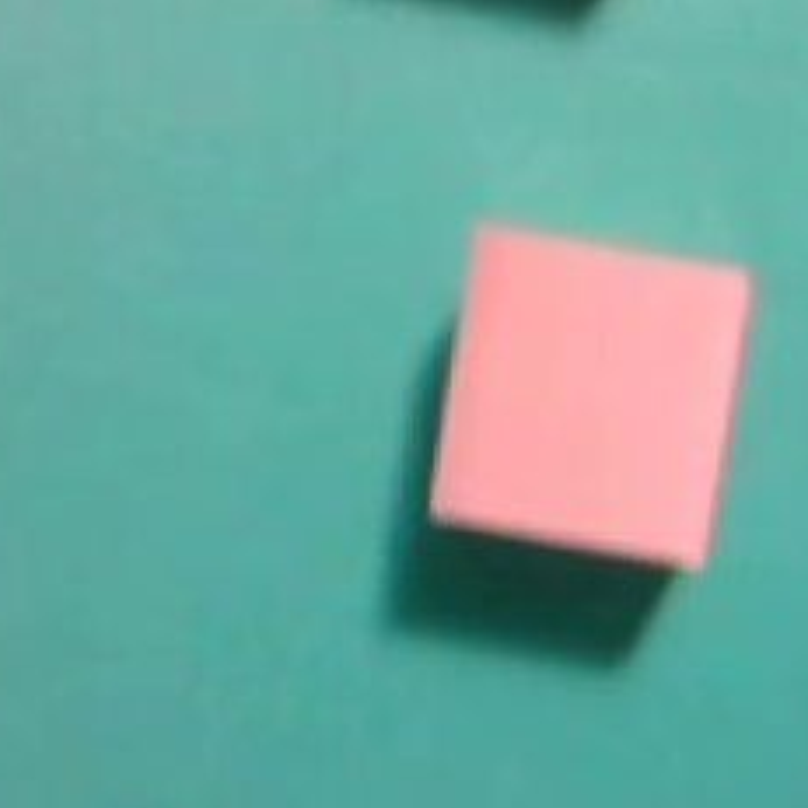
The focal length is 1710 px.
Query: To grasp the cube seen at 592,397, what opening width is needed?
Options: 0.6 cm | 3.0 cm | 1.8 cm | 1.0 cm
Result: 3.0 cm
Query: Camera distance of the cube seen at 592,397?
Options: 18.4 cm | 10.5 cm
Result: 18.4 cm
